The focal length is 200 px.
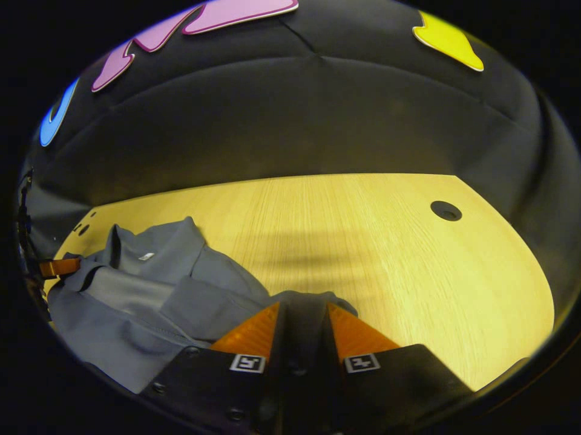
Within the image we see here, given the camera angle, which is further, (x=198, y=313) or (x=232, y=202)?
(x=232, y=202)

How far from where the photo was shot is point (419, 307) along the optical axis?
0.122 m

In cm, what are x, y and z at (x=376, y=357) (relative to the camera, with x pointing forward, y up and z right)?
(5.7, -7.0, 3.7)

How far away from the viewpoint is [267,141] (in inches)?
10.84

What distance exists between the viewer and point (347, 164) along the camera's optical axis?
0.312 metres

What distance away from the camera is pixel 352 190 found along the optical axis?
11.29 inches

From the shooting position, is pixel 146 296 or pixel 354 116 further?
pixel 354 116

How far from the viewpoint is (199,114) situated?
0.732ft

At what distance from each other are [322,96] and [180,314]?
0.326 meters

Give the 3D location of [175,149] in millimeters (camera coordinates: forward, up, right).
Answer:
(272, 133, -198)

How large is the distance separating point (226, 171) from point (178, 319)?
0.908 feet

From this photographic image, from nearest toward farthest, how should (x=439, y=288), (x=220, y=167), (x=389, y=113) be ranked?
(x=439, y=288) → (x=389, y=113) → (x=220, y=167)

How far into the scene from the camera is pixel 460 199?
24.0 cm

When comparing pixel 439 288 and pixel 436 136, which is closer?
pixel 439 288

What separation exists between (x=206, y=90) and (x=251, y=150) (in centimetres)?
13.5

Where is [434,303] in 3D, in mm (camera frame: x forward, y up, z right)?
(121, -86, 126)

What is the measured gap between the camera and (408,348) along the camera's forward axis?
0.058 meters

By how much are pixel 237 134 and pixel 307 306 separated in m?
0.270

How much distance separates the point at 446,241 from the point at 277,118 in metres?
0.287

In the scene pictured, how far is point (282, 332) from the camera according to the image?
0.317 feet

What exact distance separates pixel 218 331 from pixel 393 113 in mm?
367

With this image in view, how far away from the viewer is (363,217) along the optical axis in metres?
0.232

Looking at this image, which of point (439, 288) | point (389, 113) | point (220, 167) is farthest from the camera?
point (220, 167)
